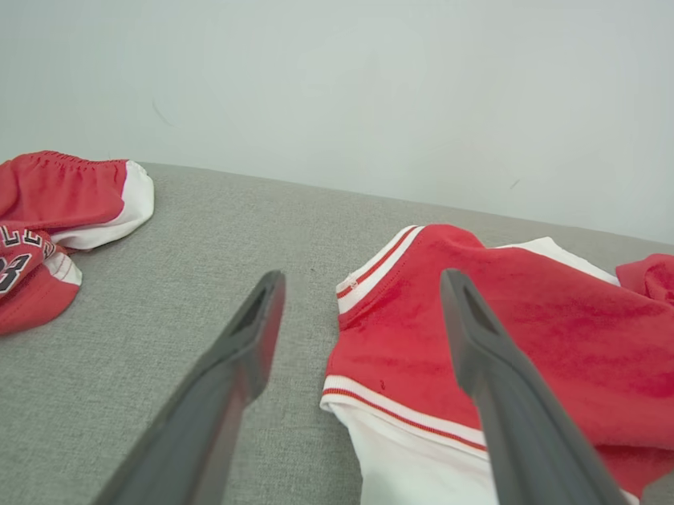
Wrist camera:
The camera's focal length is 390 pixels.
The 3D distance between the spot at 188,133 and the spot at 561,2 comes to 0.559 m.
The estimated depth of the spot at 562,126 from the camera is 0.567 m.
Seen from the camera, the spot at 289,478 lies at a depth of 0.174 m.
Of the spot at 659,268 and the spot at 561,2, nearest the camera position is the spot at 659,268.
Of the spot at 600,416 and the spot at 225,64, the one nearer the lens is the spot at 600,416.
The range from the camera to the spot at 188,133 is 0.599 m.
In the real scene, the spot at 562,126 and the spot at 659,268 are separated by 0.369 m, point to point.
